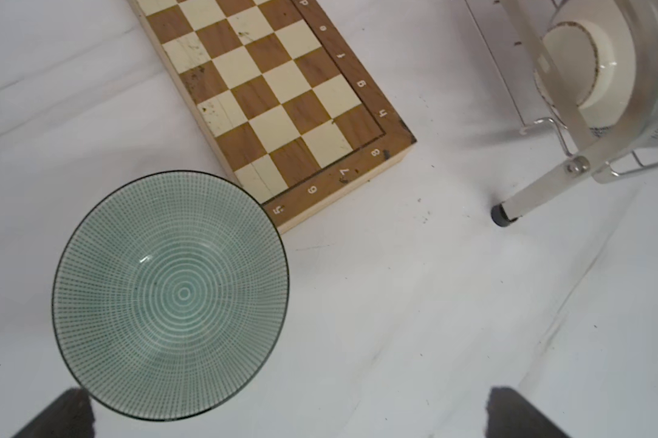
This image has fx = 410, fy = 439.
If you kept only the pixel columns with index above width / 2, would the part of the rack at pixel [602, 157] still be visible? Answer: yes
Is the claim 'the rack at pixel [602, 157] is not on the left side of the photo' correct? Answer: yes
